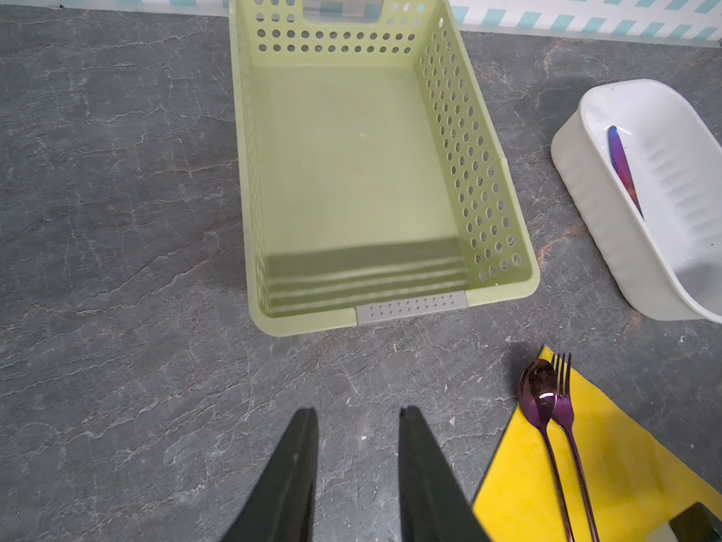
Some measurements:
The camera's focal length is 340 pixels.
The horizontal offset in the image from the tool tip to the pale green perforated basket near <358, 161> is 6mm to the right.
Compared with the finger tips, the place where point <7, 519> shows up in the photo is lower.
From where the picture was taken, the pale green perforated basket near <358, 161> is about 352mm away.
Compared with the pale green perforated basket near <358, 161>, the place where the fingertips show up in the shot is lower.
